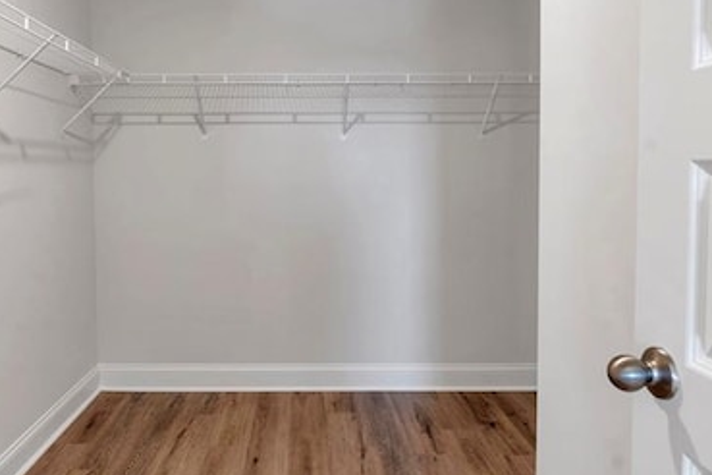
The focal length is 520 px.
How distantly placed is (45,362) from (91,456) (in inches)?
17.5

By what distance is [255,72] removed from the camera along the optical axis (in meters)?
2.64

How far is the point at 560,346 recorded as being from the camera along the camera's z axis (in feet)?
4.35

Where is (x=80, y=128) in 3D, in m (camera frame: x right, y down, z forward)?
(-1.41, -0.55, 2.46)

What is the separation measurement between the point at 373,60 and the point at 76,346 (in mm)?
2103

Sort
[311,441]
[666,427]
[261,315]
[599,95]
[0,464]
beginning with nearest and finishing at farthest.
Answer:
1. [666,427]
2. [599,95]
3. [0,464]
4. [311,441]
5. [261,315]

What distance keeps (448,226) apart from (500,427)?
3.23 feet

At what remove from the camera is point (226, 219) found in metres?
2.76

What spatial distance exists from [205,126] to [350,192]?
85 centimetres

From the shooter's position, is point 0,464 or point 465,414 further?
point 465,414

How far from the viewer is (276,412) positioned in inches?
103

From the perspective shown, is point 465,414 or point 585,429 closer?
point 585,429

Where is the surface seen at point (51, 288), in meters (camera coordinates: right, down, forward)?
(-1.37, 0.23, 2.23)

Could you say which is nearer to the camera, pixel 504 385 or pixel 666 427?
pixel 666 427

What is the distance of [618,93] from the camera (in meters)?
1.06

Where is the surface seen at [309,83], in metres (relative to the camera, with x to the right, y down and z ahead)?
(-0.25, -0.80, 2.61)

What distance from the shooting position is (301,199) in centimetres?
278

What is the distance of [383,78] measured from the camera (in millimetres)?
2717

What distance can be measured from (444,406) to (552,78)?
1.94 m

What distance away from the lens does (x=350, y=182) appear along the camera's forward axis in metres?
2.79

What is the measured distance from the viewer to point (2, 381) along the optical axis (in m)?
1.86

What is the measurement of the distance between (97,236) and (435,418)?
1957mm

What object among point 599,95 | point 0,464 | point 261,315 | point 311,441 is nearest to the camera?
point 599,95
